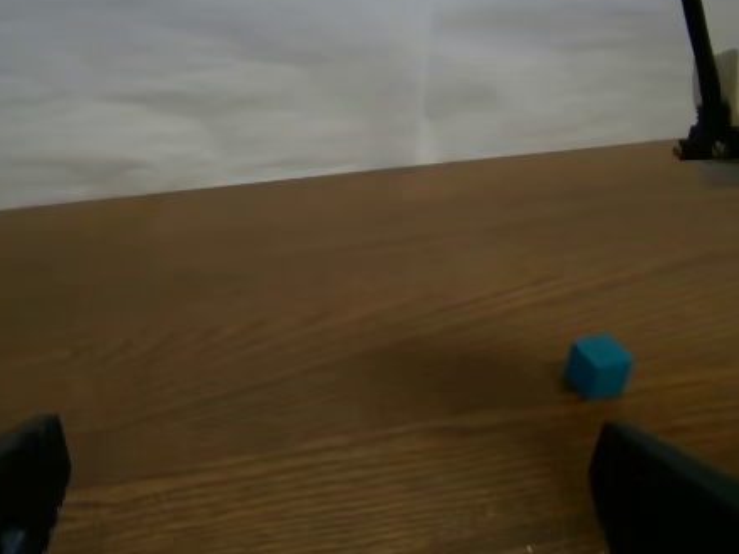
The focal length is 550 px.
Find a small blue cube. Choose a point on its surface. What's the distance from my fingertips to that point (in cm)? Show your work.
Where the fingertips would meet: pixel (324, 454), depth: about 9.6 cm
Small blue cube: pixel (598, 362), depth: about 32.7 cm
Forward = object depth - fingertip depth = 32.7 - 9.6 = 23.1 cm
Right of the fingertips: about 16.5 cm
Down from the fingertips: about 3.1 cm
Distance = sqrt(forward^2 + right^2 + down^2) = sqrt(23.1^2 + 16.5^2 + 3.1^2) = 28.6 cm
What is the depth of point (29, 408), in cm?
34.1
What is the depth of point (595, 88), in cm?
68.0
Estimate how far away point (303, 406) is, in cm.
33.7
